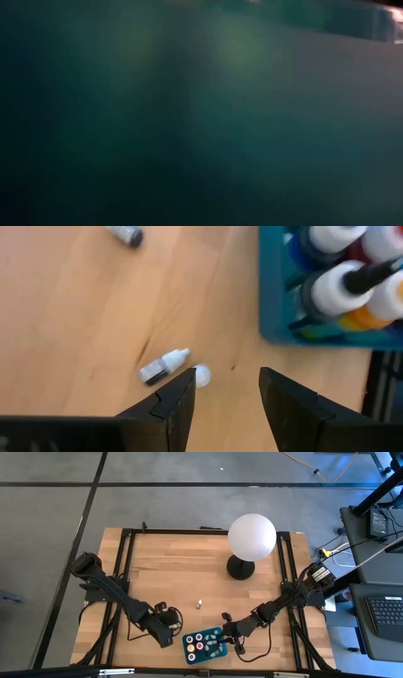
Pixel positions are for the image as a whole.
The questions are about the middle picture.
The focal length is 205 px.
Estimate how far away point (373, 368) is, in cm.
23.1
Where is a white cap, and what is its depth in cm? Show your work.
Pixel: (203, 376)
Edges: (201, 364), (204, 386)
Apparent span = sqrt((204 - 201)^2 + (386 - 364)^2) = 22 px
True span: about 2.1 cm
Depth = focal length * true span / apparent span = 205 * 2.1 / 22 = 19.6 cm
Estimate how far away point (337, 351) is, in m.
0.23
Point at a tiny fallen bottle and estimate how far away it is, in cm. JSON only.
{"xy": [162, 365], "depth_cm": 18.3}
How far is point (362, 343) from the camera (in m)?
0.21
